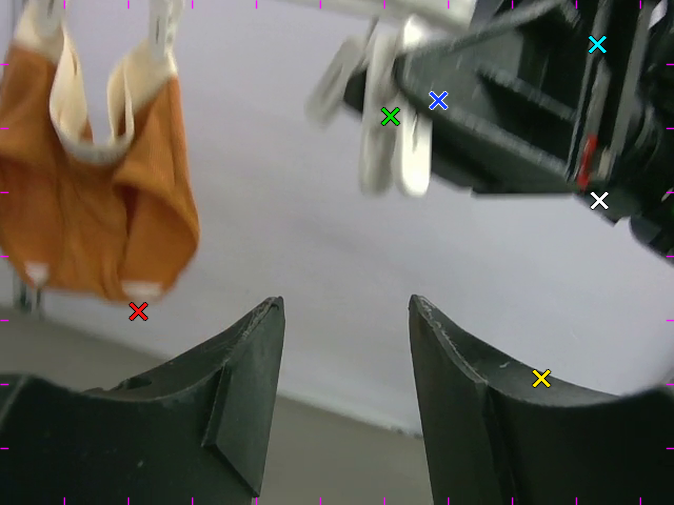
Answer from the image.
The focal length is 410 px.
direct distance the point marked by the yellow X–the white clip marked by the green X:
9 cm
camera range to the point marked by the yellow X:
8 cm
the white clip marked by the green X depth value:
13 cm
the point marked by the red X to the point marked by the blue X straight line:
66 cm
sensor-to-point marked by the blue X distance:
12 cm
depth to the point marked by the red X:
66 cm
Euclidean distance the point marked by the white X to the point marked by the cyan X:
10 cm
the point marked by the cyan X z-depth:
15 cm
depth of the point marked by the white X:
23 cm
